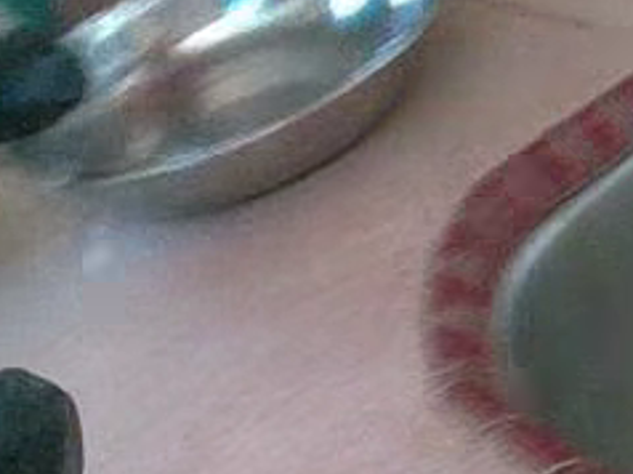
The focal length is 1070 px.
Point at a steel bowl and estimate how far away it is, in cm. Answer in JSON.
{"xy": [264, 54], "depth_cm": 41.2}
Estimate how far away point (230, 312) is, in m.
0.293
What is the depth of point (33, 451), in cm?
8.6
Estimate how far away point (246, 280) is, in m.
0.302
